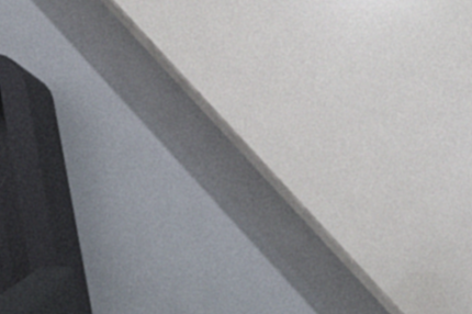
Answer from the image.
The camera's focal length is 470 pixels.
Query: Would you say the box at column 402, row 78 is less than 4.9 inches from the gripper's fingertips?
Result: yes
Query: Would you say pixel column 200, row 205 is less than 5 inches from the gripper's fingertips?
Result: yes
